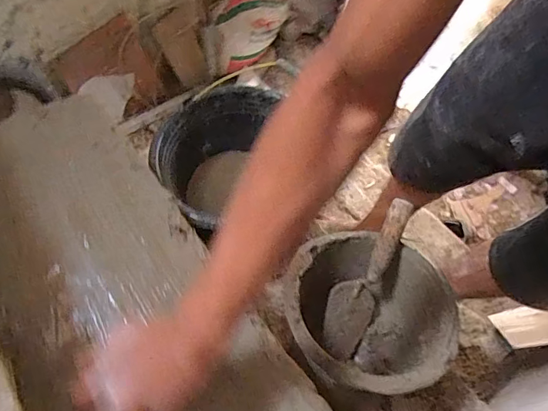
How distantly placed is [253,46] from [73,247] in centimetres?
156.4

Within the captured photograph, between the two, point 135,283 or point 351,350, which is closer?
point 135,283

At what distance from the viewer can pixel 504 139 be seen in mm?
632

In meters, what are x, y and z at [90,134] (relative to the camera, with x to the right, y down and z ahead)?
(-0.285, -0.110, 0.660)

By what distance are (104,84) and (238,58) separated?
59.3 cm

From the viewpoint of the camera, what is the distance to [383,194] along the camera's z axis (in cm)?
89.4

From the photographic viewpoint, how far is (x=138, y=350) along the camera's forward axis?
371mm

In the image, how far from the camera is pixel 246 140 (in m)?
0.909

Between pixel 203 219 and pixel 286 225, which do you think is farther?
pixel 203 219

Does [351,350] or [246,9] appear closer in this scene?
[351,350]

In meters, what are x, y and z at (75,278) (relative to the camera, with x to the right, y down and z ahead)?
(-0.264, 0.096, 0.563)

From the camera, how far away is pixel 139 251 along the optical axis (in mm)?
586

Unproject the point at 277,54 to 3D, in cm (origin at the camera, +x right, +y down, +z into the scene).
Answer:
(1.5, -75.1, 218.2)

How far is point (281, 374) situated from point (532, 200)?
178.2cm

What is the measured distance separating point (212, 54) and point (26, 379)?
5.443 feet

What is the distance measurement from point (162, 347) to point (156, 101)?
5.681ft

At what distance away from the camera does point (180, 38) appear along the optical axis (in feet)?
6.189

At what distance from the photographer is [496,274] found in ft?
2.497

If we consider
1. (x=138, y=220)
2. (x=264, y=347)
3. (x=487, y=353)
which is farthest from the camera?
(x=487, y=353)

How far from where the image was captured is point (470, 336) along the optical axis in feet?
3.597

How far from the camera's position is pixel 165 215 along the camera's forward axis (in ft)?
2.037

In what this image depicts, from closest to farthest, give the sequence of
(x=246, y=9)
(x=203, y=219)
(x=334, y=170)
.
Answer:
(x=334, y=170) → (x=203, y=219) → (x=246, y=9)

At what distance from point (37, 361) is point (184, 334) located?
248 mm
